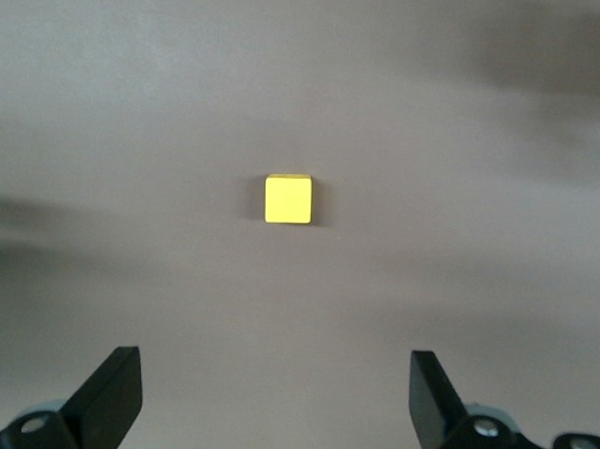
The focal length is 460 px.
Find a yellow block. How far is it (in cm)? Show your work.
Location: (287, 199)
Opposite edges: (288, 174), (288, 224)
Span in pixels = 224 - 174 = 50 px
True span: about 5.4 cm
Depth = focal length * true span / span in pixels = 460 * 5.4 / 50 = 49.7 cm
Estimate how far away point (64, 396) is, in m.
0.59
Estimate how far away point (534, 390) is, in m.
0.57
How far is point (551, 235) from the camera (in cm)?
54.1
